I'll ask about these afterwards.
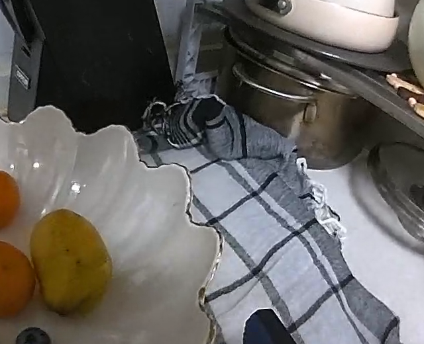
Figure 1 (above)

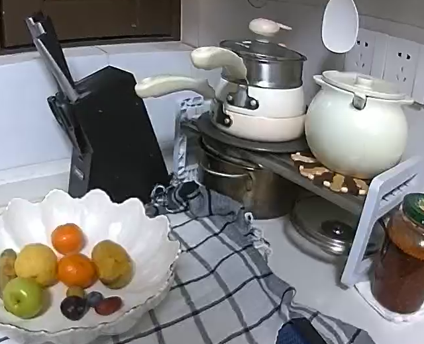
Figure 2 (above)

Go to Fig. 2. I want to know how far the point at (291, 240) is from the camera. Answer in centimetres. 65.8
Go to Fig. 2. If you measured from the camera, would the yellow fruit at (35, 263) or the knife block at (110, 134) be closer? yellow fruit
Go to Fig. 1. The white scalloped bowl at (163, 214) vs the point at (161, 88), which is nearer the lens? white scalloped bowl at (163, 214)
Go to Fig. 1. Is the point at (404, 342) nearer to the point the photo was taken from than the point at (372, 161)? yep
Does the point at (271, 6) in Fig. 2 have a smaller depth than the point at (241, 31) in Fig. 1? nope
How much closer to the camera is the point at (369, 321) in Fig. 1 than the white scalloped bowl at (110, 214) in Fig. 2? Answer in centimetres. 29.8
